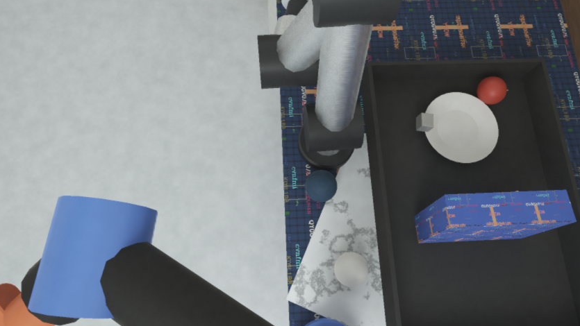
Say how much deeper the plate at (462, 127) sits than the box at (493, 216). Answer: approximately 21.7 cm
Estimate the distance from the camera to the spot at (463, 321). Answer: approximately 76.9 cm
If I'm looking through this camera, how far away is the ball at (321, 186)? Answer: approximately 76.8 cm
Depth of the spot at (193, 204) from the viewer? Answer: approximately 166.0 cm
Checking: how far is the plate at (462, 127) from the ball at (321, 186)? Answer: approximately 37.0 cm
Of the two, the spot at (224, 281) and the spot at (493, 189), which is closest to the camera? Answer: the spot at (493, 189)
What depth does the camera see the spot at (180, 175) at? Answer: approximately 169.2 cm
